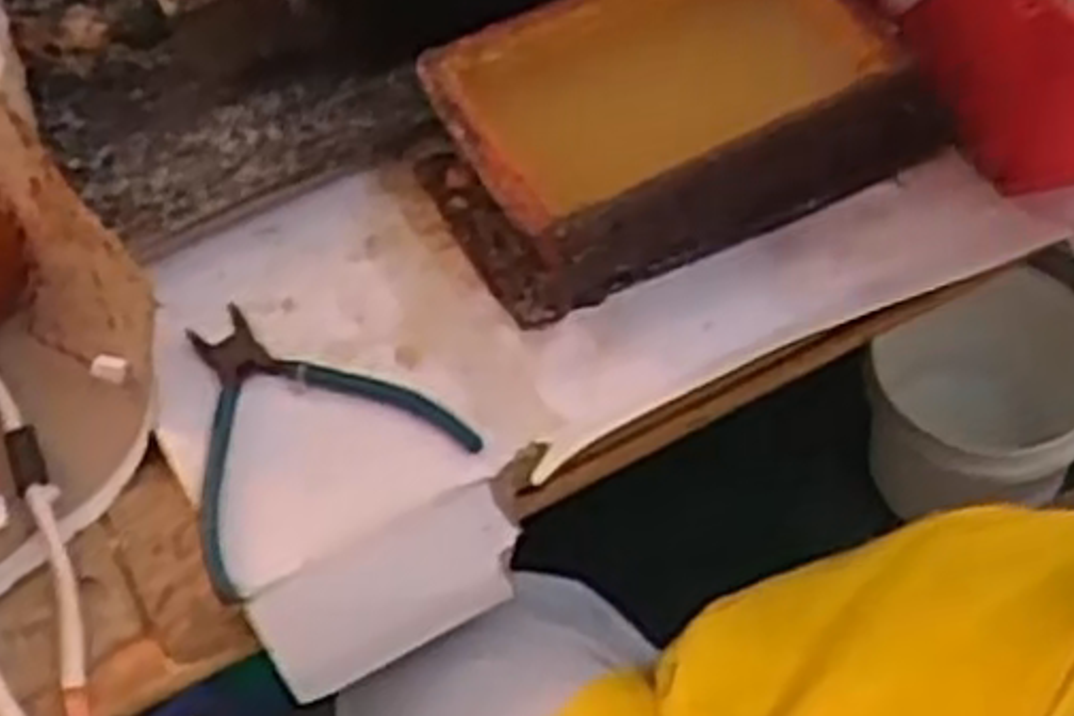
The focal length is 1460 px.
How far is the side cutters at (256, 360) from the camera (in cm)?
66.2
